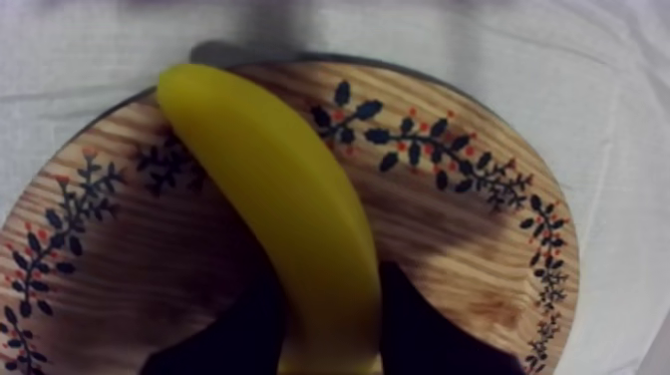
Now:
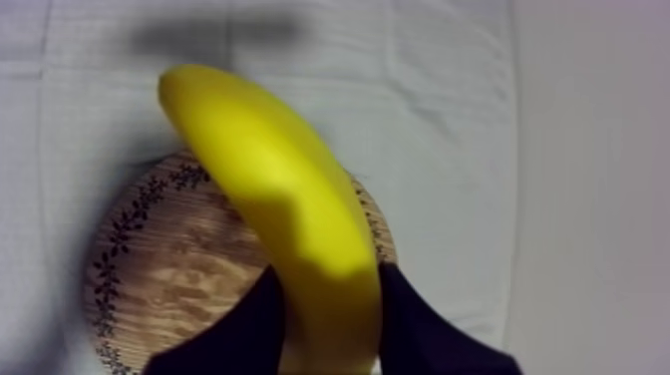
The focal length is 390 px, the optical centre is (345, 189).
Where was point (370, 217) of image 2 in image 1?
[562, 270]
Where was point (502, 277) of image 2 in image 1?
[651, 334]
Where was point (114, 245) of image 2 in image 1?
[23, 297]
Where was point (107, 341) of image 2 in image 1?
out of view
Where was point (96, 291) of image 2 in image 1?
[8, 366]
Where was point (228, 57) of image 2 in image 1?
out of view
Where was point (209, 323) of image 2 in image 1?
out of view
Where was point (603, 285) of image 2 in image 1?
out of view
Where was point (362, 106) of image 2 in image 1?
[590, 47]
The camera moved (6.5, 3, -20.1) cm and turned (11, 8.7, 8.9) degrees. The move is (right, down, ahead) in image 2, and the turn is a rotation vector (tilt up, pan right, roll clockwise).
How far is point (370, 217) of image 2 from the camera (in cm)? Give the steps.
In image 1: (562, 270)
Lens distortion: too large to triangulate
Depth ≈ 37.4 cm
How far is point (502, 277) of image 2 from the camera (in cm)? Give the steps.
In image 1: (651, 334)
Lens distortion: too large to triangulate
Depth ≈ 48.8 cm
